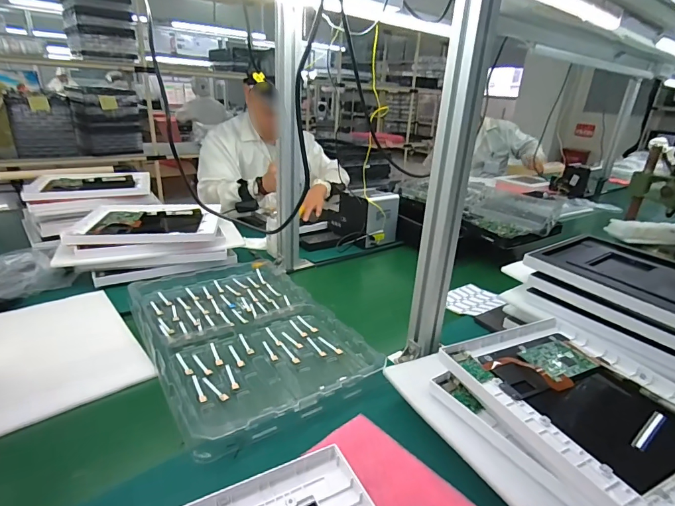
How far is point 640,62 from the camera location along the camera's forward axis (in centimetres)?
179.0

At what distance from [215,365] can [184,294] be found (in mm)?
252

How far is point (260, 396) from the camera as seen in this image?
575mm

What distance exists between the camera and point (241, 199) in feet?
4.035

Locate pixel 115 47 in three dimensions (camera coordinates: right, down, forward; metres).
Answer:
(-1.276, -1.176, 2.392)

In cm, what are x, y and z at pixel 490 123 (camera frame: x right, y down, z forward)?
(90.9, -76.8, 240.1)

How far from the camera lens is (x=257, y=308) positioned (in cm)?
80.6

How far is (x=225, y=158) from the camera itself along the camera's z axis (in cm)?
134.3

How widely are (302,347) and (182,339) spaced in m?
0.206

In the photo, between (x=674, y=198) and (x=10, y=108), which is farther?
(x=10, y=108)

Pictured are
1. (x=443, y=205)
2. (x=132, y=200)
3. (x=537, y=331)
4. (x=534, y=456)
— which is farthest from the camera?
(x=132, y=200)

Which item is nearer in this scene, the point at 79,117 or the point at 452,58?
the point at 452,58

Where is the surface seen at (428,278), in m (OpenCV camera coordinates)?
(0.142, 0.041, 0.626)

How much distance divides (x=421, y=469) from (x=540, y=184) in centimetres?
195.7

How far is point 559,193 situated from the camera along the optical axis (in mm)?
1945

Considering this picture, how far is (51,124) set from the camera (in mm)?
2319

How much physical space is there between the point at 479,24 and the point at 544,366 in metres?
0.455

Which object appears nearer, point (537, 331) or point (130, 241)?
point (537, 331)

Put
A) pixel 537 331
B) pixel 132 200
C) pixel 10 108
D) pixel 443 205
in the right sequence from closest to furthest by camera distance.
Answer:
pixel 443 205
pixel 537 331
pixel 132 200
pixel 10 108

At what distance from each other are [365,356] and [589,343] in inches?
13.98

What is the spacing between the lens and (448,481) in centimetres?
43.9

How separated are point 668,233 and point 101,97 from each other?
278.4cm

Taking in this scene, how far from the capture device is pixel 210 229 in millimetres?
935
